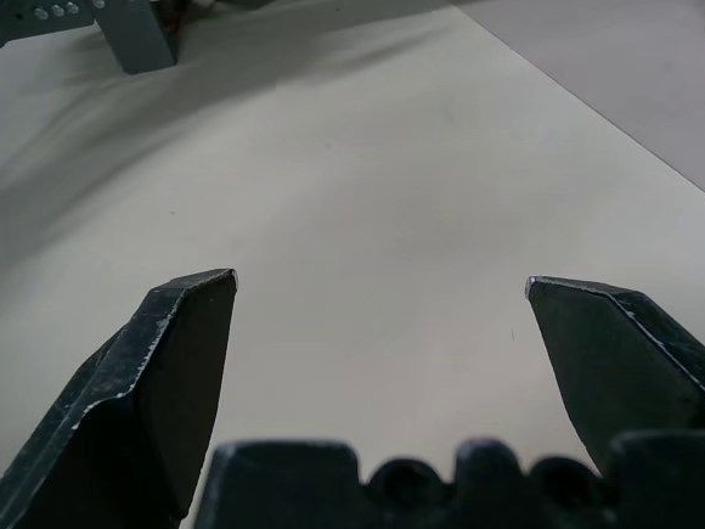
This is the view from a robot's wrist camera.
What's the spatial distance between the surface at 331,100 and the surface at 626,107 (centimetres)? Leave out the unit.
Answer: 18.4
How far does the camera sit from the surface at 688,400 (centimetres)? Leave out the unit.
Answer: 6.1
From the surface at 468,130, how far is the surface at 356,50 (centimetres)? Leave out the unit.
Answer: 12.7
